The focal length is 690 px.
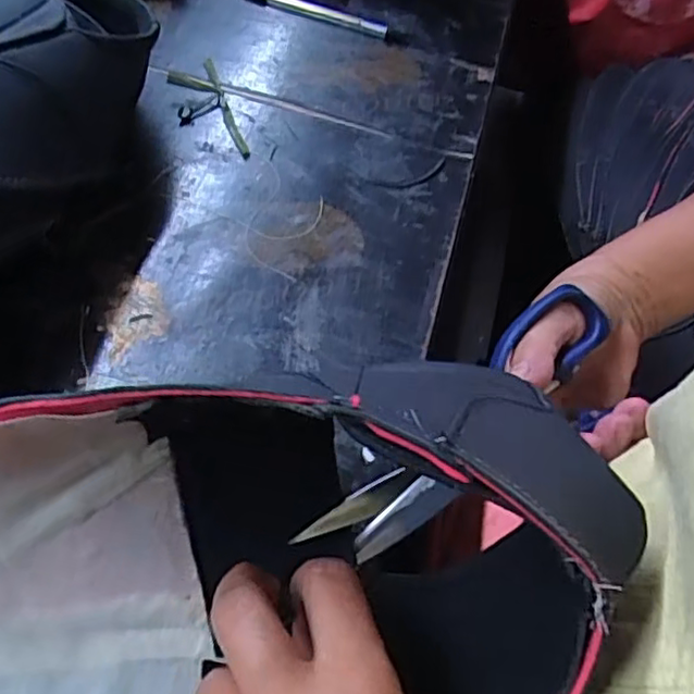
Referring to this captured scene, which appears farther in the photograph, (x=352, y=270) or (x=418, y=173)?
(x=418, y=173)

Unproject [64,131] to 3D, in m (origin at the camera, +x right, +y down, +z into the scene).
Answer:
(-0.141, -0.109, 0.335)

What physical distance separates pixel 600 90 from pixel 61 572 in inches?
25.20

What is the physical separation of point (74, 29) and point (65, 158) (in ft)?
0.21

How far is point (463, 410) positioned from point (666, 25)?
637mm

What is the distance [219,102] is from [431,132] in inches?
5.81

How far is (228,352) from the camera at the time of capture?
14.49 inches

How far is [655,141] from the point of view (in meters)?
0.57

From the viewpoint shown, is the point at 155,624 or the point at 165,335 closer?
the point at 155,624

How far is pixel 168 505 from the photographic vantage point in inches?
11.31

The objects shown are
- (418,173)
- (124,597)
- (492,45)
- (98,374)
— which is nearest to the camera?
(124,597)

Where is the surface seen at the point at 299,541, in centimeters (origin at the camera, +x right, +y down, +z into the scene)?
(-2.0, 8.1, 30.9)

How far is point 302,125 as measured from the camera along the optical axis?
46.0 cm

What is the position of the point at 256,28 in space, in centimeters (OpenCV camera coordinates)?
(-6.8, -24.0, 49.7)

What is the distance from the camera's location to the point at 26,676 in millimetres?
276

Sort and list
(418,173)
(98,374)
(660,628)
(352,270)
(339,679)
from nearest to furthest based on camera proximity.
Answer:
(339,679), (660,628), (98,374), (352,270), (418,173)

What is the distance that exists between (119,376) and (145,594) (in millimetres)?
111

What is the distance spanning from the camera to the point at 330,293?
1.291 feet

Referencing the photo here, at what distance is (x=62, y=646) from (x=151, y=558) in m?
0.04

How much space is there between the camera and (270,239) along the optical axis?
1.338 feet

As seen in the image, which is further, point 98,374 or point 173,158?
point 173,158

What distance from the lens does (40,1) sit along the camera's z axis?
32.0 centimetres

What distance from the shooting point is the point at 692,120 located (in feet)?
1.81
